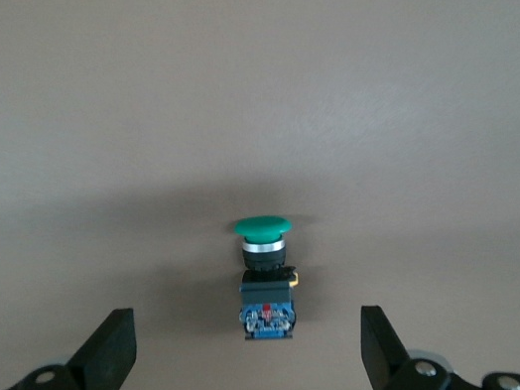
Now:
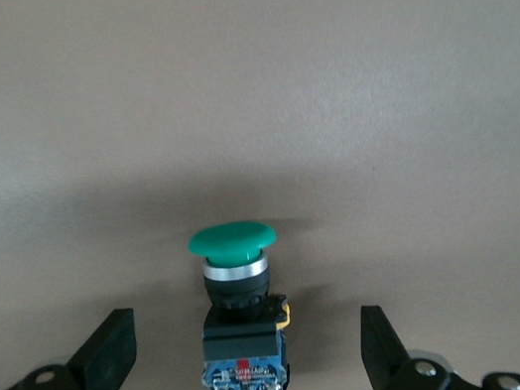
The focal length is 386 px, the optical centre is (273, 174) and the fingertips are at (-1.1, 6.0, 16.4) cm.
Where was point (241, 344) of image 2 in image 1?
[266, 295]
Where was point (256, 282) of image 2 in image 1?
[277, 254]
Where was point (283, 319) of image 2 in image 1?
[293, 280]
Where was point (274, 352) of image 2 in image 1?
[287, 301]
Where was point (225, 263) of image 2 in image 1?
[257, 241]
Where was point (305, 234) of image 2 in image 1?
[310, 226]
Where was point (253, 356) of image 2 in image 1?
[273, 302]
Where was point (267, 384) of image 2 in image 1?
[281, 321]
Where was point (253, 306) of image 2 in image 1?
[275, 270]
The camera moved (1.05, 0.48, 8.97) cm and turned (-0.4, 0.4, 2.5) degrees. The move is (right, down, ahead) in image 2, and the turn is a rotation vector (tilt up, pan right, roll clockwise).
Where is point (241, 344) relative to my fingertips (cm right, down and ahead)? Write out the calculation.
In image 1: (266, 295)
Lens distortion: small
Corrected for the turn = (266, 295) rotated by (0.4, -0.4, -2.5) degrees = (269, 292)
Parallax in y = 292 − 344 = -52 px
Pixels from centre = 292 − 174 = 118 px
Depth = (focal length × move down − pixels from centre × move ahead) / parallax = (386 × 0.48 − 118 × 8.97) / (-52) = (185.28 − 1058.46) / (-52) = -873.18 / (-52) = 16.8 cm
Right of the camera = (x − centre x) × depth / focal length = (241 − 273) × 16.8 / 386 = -1.4 cm
Down from the camera = (y − centre y) × depth / focal length = (344 − 174) × 16.8 / 386 = 7.4 cm
Offset = (right, down, depth) − fingertips = (-1.4, 7.4, 16.8) − (-1.1, 6.0, 16.4) = (-0.3, 1.4, 0.4) cm
Between the fingers? maybe
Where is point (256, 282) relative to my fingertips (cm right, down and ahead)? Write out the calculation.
In image 1: (277, 254)
Lens distortion: small
Corrected for the turn = (277, 254) rotated by (0.4, -0.4, -2.5) degrees = (278, 251)
Parallax in y = 251 − 282 = -31 px
Pixels from centre = 251 − 174 = 77 px
Depth = (focal length × move down − pixels from centre × move ahead) / parallax = (386 × 0.48 − 77 × 8.97) / (-31) = (185.28 − 690.69) / (-31) = -505.41 / (-31) = 16.3 cm
Right of the camera = (x − centre x) × depth / focal length = (256 − 273) × 16.3 / 386 = -0.7 cm
Down from the camera = (y − centre y) × depth / focal length = (282 − 174) × 16.3 / 386 = 4.6 cm
Offset = (right, down, depth) − fingertips = (-0.7, 4.6, 16.3) − (-1.1, 6.0, 16.4) = (0.4, -1.4, -0.1) cm
Between the fingers? maybe
